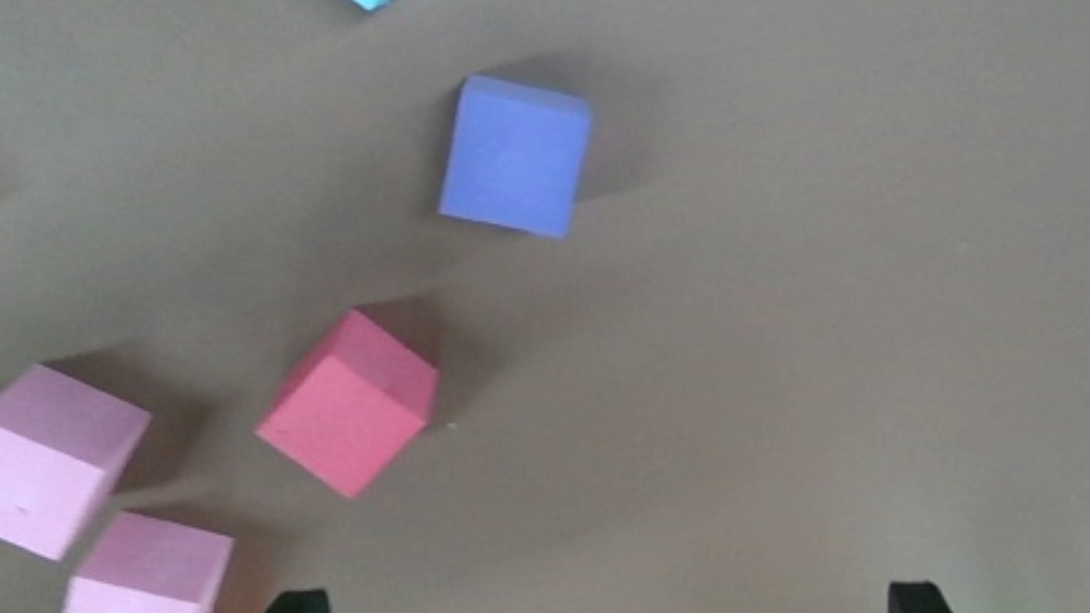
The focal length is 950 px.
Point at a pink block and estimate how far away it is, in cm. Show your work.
Pixel: (40, 460)
Endpoints: (3, 538), (77, 380)
Apparent size = sqrt((77 - 3)^2 + (538 - 380)^2) = 174 px
Actual size ≈ 8.3 cm
Distance from the camera = focal length * actual size / apparent size = 950 * 8.3 / 174 = 45.3 cm
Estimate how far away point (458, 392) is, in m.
0.53
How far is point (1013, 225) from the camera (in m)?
0.54
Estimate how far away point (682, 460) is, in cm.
56.6
